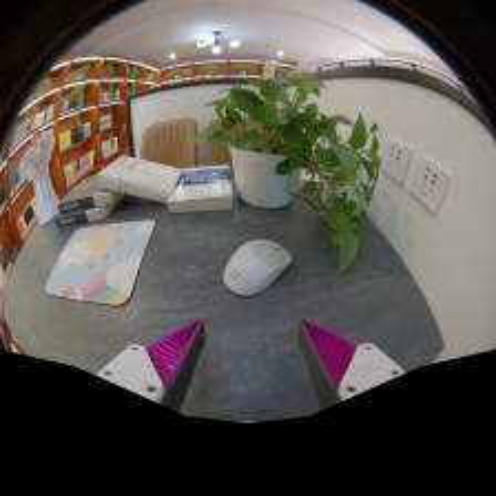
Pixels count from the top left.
**Longest visible extent of the mouse at 255,264? Use cm. Number only.**
9.2

**Could you tell me the width of the mouse at 255,264? Use cm. Number only.**
6.2

**Pick the nearer of the mouse at 255,264 and the plant at 346,198.**
mouse

